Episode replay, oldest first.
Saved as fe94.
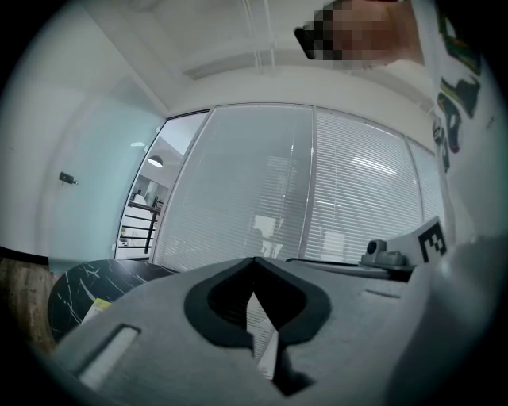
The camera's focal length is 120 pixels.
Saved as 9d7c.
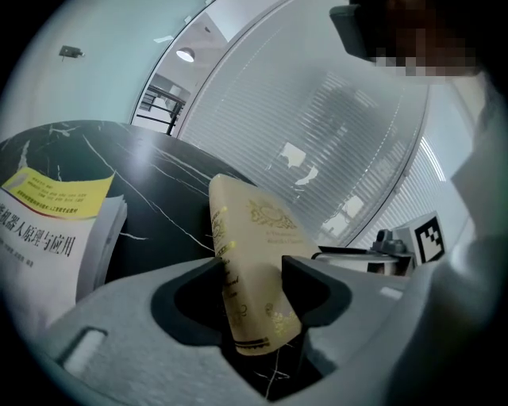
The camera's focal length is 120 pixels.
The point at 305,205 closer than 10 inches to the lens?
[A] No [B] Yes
[A]
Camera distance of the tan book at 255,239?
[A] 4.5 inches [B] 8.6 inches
[A]
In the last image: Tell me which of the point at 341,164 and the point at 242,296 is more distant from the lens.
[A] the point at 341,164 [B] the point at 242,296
[A]
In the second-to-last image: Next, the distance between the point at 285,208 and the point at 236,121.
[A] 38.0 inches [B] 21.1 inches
[A]
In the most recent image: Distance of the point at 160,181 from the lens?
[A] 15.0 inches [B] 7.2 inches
[B]
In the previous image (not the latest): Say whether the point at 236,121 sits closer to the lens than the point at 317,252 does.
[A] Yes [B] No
[B]
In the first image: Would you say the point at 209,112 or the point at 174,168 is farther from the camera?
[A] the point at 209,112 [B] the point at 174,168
[B]
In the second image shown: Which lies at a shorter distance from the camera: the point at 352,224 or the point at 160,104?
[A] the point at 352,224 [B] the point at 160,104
[A]
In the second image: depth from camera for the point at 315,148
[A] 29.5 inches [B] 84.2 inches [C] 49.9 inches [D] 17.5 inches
[D]
